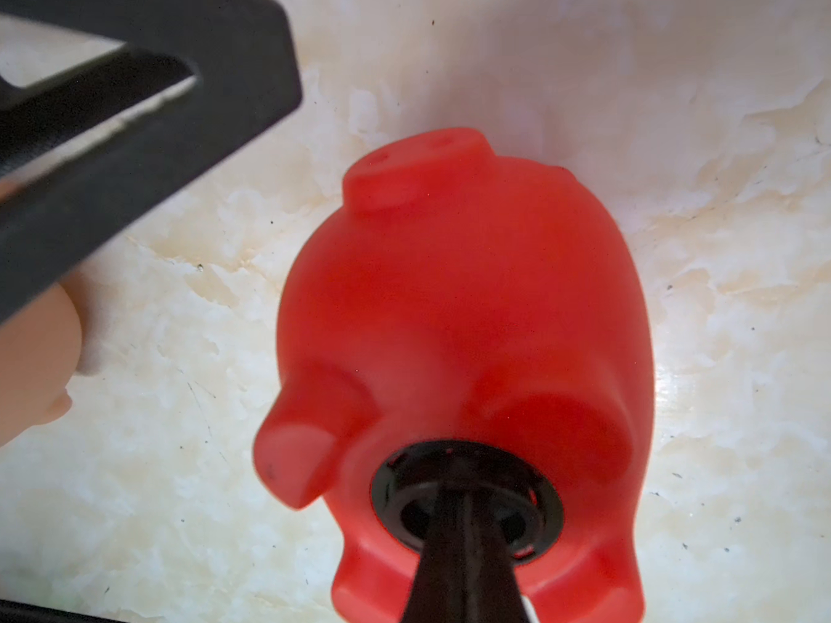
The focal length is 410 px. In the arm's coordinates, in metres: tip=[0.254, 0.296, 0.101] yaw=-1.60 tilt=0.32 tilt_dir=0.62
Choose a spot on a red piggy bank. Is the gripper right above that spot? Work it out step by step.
Red piggy bank: at (464, 301)
Going straight down, the gripper lands at: (508, 350)
Offset right in the picture ≈ 0.000 m
Offset up in the picture ≈ 0.047 m
Picture right, in the arm's axes = (cos(yaw), sin(yaw)) = (cos(-1.60), sin(-1.60)) = (-0.029, -1.000)
Picture up, in the arm's axes = (-sin(yaw), cos(yaw)) = (1.000, -0.029)
Move = offset right × picture right + offset up × picture up = 0.000 × (-0.029, -1.000) + 0.047 × (1.000, -0.029) = (0.047, -0.001) m
Target = tip + move = (0.254, 0.296) + (0.047, -0.001) = (0.301, 0.295) m
Length of the move = √(0.047² + (-0.001)²) = 0.047 m
Lined up (within 0.02 m)? 0.047 ≥ 0.02, so no
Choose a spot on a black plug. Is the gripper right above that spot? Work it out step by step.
Black plug: at (393, 496)
Going straight down, the gripper lands at: (508, 350)
Offset right in the picture ≈ -0.015 m
Offset up in the picture ≈ 0.006 m, after correcting for the viewing angle (in raw pixels, the point is below the landing spot)
Picture right, in the arm's axes = (cos(yaw), sin(yaw)) = (cos(-1.60), sin(-1.60)) = (-0.029, -1.000)
Picture up, in the arm's axes = (-sin(yaw), cos(yaw)) = (1.000, -0.029)
Move = offset right × picture right + offset up × picture up = -0.015 × (-0.029, -1.000) + 0.006 × (1.000, -0.029) = (0.006, 0.015) m
Target = tip + move = (0.254, 0.296) + (0.006, 0.015) = (0.260, 0.311) m
Length of the move = √(0.006² + 0.015²) = 0.016 m
Lined up (within 0.02 m)? 0.016 < 0.02, so yes
